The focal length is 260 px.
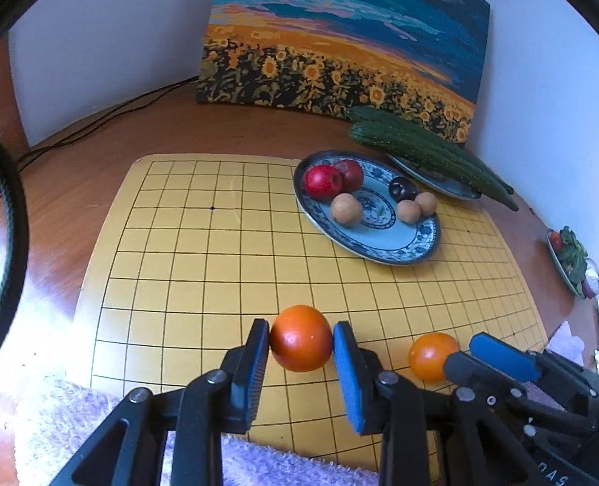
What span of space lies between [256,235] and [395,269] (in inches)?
4.47

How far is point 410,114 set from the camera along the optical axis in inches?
15.01

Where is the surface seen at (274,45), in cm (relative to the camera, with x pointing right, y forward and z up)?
(-3.6, 30.0, 29.2)

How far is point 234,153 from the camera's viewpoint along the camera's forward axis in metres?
0.26

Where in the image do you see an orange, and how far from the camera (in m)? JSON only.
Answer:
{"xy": [301, 337], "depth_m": 0.108}

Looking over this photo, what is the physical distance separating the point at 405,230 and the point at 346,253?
71mm

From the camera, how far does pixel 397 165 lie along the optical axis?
31.7cm

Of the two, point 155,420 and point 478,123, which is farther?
point 478,123

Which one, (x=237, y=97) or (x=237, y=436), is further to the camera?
(x=237, y=97)

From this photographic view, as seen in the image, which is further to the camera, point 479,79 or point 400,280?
point 479,79

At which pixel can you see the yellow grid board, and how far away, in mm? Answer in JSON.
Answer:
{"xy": [208, 267], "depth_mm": 166}

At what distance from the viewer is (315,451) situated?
107mm

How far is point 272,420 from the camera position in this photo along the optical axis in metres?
0.12

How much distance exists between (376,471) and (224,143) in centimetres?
32.5

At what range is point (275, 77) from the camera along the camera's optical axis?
32.8 centimetres

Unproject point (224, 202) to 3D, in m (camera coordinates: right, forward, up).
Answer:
(-0.061, 0.206, 0.033)

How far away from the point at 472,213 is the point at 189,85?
501mm

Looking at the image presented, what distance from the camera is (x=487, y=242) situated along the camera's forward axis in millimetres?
269

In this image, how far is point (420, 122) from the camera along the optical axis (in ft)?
1.28
